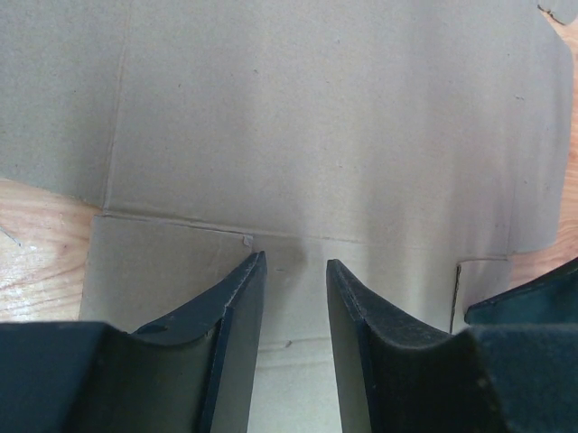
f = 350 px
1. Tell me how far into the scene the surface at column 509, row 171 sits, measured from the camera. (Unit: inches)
9.6
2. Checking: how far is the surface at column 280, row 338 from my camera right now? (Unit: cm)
15.9
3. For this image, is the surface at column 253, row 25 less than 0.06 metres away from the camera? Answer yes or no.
no
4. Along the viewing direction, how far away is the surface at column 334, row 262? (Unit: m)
0.136
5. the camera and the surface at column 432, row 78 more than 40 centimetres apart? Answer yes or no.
no
